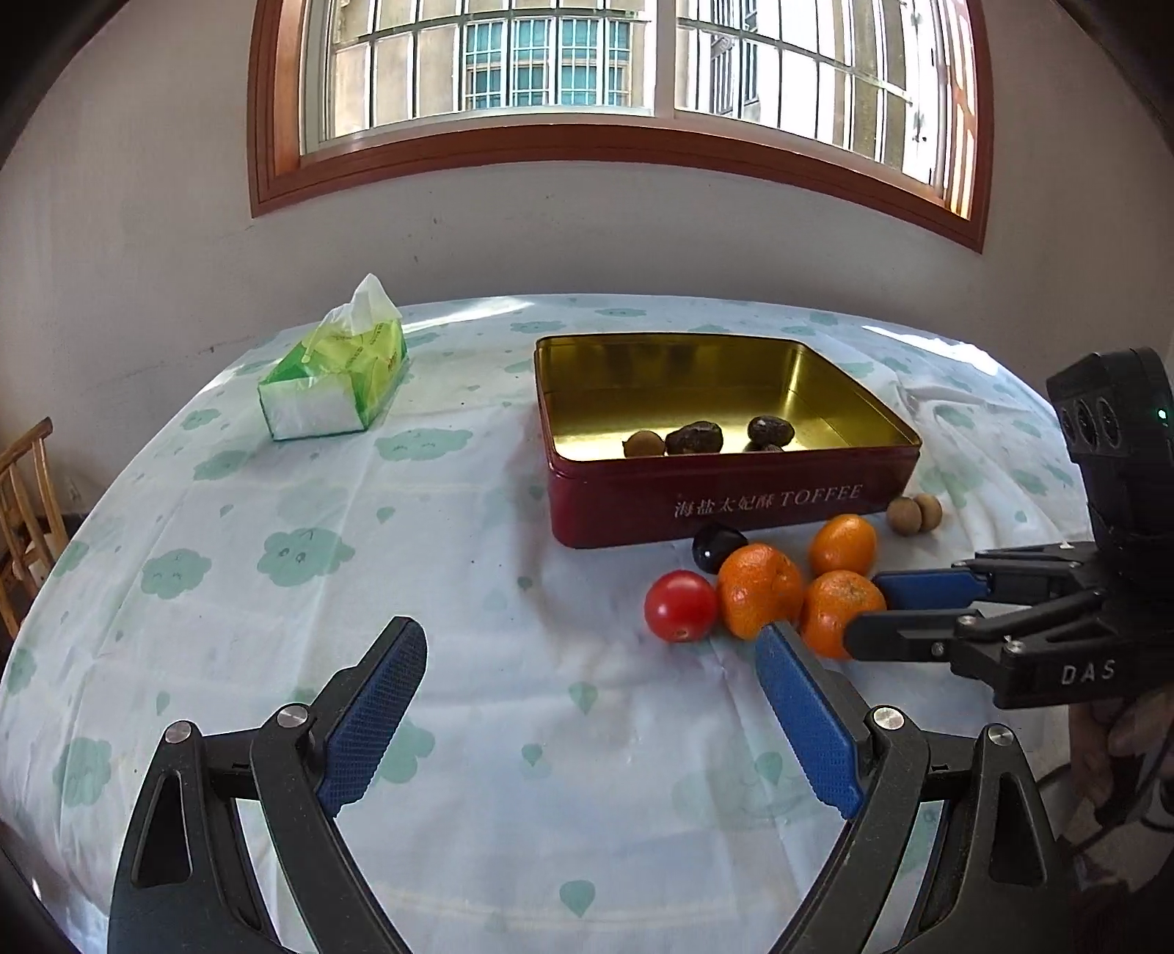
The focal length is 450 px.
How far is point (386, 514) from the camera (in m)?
0.244
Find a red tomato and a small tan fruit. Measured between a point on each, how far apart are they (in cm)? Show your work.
Red tomato: pixel (682, 601), depth ~ 17.2 cm
Small tan fruit: pixel (902, 514), depth ~ 22.7 cm
Difference in the image plane ~ 15.7 cm
Depth difference = 22.7 - 17.2 = 5.5 cm
Distance = sqrt(difference in the image plane**2 + depth difference**2) = sqrt(15.7**2 + 5.5**2) = 16.6 cm
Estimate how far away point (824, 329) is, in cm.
57.0
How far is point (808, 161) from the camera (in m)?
0.565
